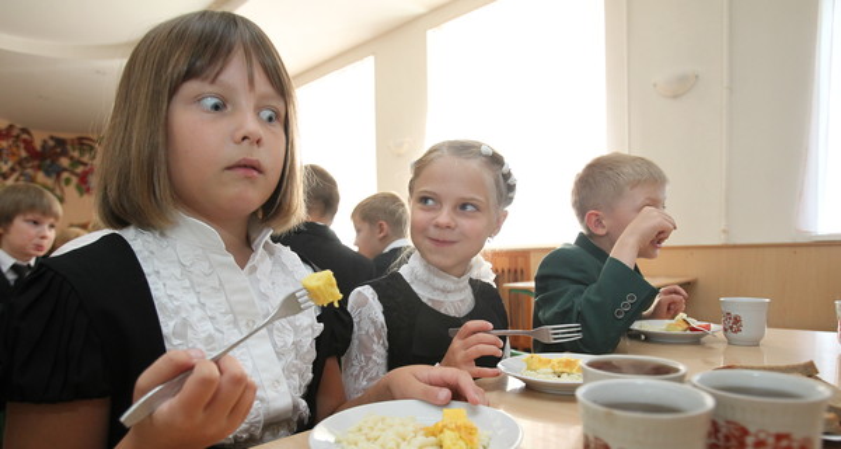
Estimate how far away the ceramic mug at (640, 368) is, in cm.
56.7
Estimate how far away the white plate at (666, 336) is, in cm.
139.3
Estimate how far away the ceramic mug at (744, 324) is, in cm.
127.1
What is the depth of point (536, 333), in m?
1.145
